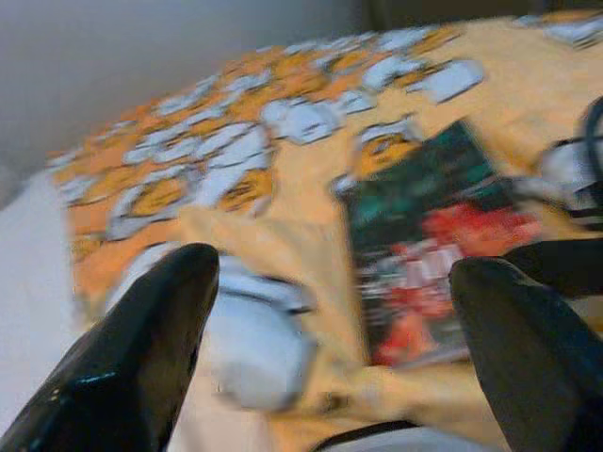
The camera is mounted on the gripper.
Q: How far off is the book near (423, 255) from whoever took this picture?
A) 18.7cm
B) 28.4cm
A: B
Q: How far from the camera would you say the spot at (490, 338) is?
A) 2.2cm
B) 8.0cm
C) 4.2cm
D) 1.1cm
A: B
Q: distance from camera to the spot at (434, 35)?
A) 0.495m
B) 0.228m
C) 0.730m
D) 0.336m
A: C
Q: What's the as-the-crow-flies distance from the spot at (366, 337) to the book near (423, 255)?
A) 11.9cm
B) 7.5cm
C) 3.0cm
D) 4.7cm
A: B
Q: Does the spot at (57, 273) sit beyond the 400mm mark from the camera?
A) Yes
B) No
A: A
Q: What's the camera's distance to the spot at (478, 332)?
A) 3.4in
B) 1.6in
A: A
